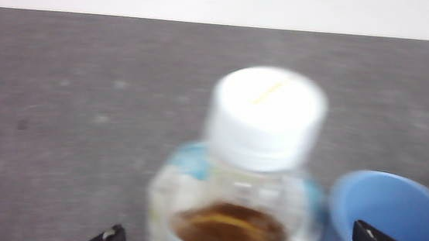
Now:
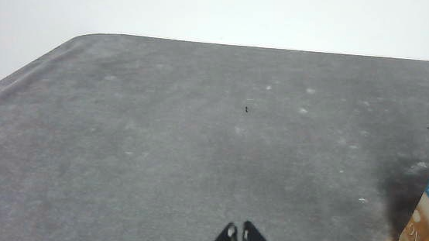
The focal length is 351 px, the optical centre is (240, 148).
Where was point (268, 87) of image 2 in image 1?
[66, 87]
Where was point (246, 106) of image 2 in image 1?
[26, 123]
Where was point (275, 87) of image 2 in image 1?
[76, 86]
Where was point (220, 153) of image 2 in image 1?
out of view
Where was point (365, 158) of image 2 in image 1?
hidden
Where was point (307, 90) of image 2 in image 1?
[118, 87]
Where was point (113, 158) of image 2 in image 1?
out of view
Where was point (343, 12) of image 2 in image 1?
out of view
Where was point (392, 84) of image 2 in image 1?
[220, 71]
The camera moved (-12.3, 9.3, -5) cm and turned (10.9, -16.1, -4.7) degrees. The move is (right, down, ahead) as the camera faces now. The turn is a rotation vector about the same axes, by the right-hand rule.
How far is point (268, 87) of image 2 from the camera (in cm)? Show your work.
In image 1: (66, 87)
Lens distortion: small
Without the rotation = (66, 87) rotated by (-10.9, 16.1, 4.7) degrees = (181, 148)
Shift in x = 181 - 268 = -87 px
Pixels from centre = 181 - 240 = -59 px
Depth = (focal length * move right - pixels from centre * move ahead) / shift = (351 * (-12.3) - (-59) * (-5)) / (-87) = (-4317.3 - 295) / (-87) = -4612.3 / (-87) = 53.0 cm
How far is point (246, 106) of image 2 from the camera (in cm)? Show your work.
In image 1: (26, 123)
Lens distortion: small
Without the rotation = (26, 123) rotated by (-10.9, 16.1, 4.7) degrees = (144, 178)
Shift in x = 144 - 246 = -102 px
Pixels from centre = 144 - 240 = -96 px
Depth = (focal length * move right - pixels from centre * move ahead) / shift = (351 * (-12.3) - (-96) * (-5)) / (-102) = (-4317.3 - 480) / (-102) = -4797.3 / (-102) = 47.0 cm
